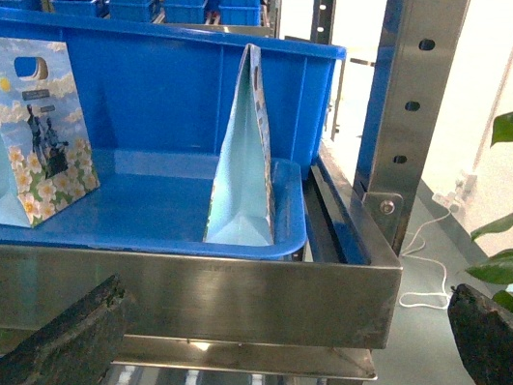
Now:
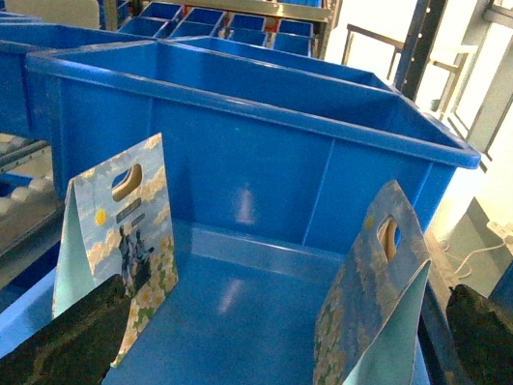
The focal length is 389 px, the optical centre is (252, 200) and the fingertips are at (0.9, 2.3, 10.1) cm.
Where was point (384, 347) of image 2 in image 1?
[242, 143]
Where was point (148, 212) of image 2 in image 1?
[58, 107]
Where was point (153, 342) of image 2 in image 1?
[71, 216]
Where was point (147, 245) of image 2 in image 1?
[60, 137]
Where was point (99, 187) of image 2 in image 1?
[0, 56]
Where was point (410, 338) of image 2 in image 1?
[255, 122]
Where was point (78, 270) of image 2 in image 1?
out of view
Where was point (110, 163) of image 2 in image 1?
[10, 42]
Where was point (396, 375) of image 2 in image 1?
[256, 166]
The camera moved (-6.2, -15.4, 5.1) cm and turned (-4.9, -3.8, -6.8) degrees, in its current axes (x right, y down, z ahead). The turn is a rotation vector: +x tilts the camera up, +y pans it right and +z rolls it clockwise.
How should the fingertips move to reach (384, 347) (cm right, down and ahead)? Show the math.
In image 1: (242, 143)
Lens distortion: small
Without the rotation = (242, 143) rotated by (4.9, 3.8, 6.8) degrees = (277, 109)
Shift in y = 109 - 347 = -238 px
Pixels from centre = 109 - 200 = -91 px
Depth = (focal length * move down - pixels from centre * move ahead) / shift = (389 * (-15.4) - (-91) * 5.1) / (-238) = (-5990.6 - (-464.1)) / (-238) = -5526.5 / (-238) = 23.2 cm
Right of the camera = (x - centre x) * depth / focal length = (384 - 252) * 23.2 / 389 = 7.9 cm
Down from the camera = (y - centre y) * depth / focal length = (347 - 200) * 23.2 / 389 = 8.8 cm
Offset = (right, down, depth) - fingertips = (7.9, 8.8, 23.2) - (0.9, 2.3, 10.1) = (7.0, 6.5, 13.1) cm
Between the fingers? no
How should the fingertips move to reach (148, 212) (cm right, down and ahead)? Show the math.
In image 1: (58, 107)
Lens distortion: small
Without the rotation = (58, 107) rotated by (4.9, 3.8, 6.8) degrees = (99, 53)
Shift in y = 53 - 212 = -159 px
Pixels from centre = 53 - 200 = -147 px
Depth = (focal length * move down - pixels from centre * move ahead) / shift = (389 * (-15.4) - (-147) * 5.1) / (-159) = (-5990.6 - (-749.7)) / (-159) = -5240.9 / (-159) = 33.0 cm
Right of the camera = (x - centre x) * depth / focal length = (148 - 252) * 33.0 / 389 = -8.8 cm
Down from the camera = (y - centre y) * depth / focal length = (212 - 200) * 33.0 / 389 = 1.0 cm
Offset = (right, down, depth) - fingertips = (-8.8, 1.0, 33.0) - (0.9, 2.3, 10.1) = (-9.7, -1.3, 22.9) cm
Between the fingers? no
